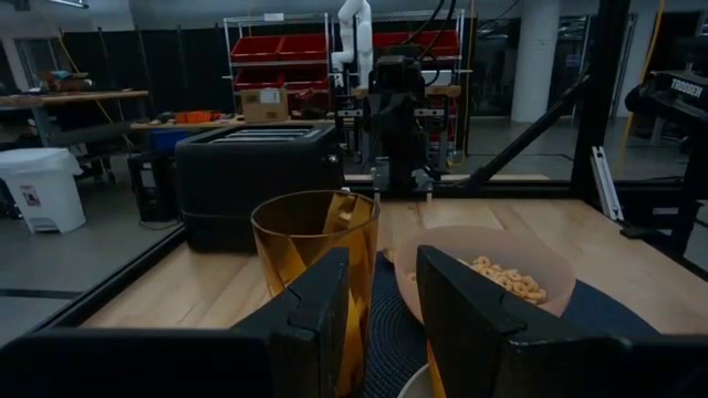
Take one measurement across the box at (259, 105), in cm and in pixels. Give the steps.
True span ≈ 34.1 cm
Edge pixels: (242, 106), (286, 104)
Span in pixels = √((286 − 242)² + (106 − 104)²) = 44 px
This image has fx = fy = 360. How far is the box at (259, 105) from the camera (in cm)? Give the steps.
Distance from the camera = focal length × true span ÷ span in pixels = 360 × 34.1 ÷ 44 = 279.0 cm
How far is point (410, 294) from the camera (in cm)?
34.0
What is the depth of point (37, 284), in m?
2.128
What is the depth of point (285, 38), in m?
3.654
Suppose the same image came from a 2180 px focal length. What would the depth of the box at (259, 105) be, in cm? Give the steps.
Distance from the camera = focal length × true span ÷ span in pixels = 2180 × 34.1 ÷ 44 = 1689.5 cm
